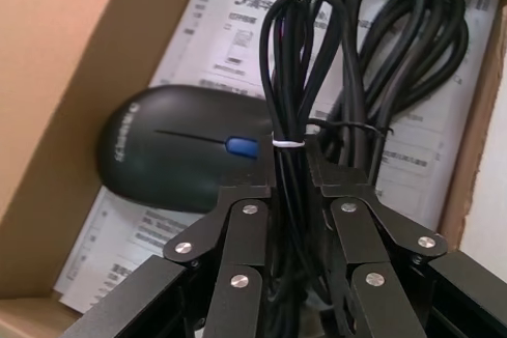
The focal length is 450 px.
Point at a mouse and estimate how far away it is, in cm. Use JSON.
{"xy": [181, 147], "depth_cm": 22.3}
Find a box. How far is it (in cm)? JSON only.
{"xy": [25, 94], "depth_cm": 23.8}
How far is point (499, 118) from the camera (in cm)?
22.9
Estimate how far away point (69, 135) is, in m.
0.237
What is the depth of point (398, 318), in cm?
8.7
